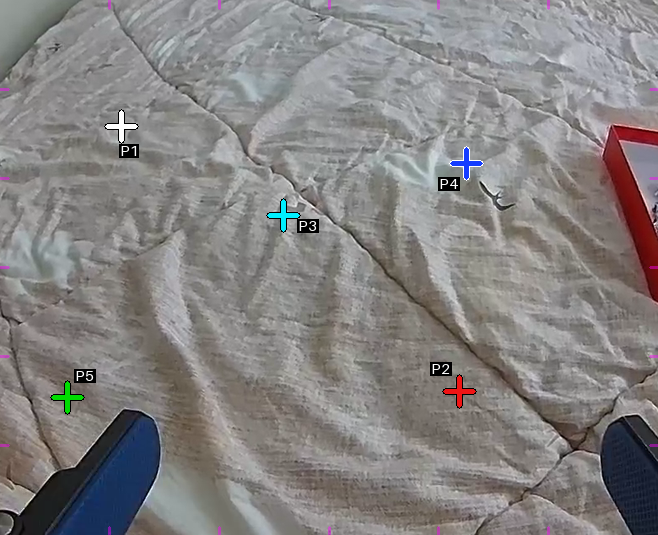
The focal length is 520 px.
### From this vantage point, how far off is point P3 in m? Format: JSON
{"answer_m": 0.402}

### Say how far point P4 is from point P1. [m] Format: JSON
{"answer_m": 0.389}

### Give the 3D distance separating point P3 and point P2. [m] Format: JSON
{"answer_m": 0.192}

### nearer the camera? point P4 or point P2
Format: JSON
{"answer": "point P2"}

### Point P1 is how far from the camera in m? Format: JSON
{"answer_m": 0.557}

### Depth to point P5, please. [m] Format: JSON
{"answer_m": 0.308}

